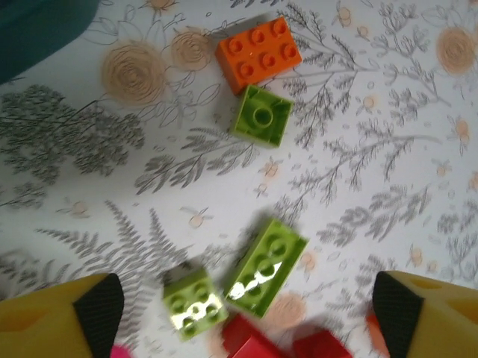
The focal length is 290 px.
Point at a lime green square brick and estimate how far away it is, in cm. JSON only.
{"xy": [261, 115], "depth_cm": 18.8}
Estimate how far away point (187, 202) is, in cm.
19.7
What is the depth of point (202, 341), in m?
0.203
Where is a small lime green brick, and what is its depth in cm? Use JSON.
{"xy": [195, 302], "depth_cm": 18.1}
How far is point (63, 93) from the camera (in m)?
0.178
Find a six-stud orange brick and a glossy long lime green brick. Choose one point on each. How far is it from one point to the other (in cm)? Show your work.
Six-stud orange brick: pixel (259, 54), depth: about 18.6 cm
Glossy long lime green brick: pixel (266, 268), depth: about 20.3 cm
Offset across the image: about 14.3 cm
Depth offset = 20.3 - 18.6 = 1.7 cm
Straight-line distance = sqrt(offset across the image^2 + depth offset^2) = sqrt(14.3^2 + 1.7^2) = 14.4 cm
